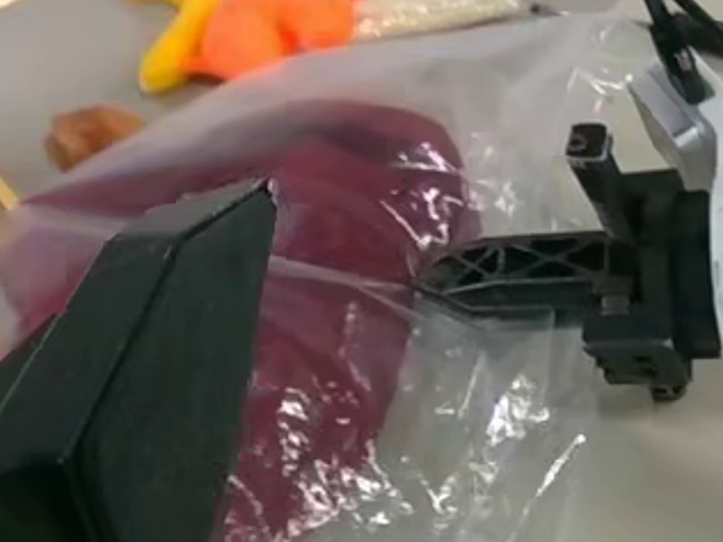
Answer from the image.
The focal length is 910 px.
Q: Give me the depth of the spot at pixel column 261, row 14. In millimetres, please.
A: About 473 mm.
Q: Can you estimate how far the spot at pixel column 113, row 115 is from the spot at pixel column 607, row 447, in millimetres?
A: About 276 mm.
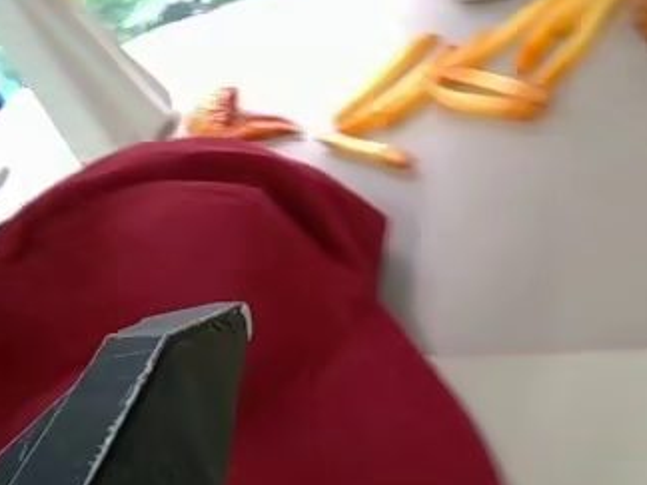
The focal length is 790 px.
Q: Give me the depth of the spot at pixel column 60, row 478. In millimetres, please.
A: About 62 mm.
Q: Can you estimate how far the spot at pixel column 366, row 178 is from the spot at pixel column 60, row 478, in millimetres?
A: About 253 mm.
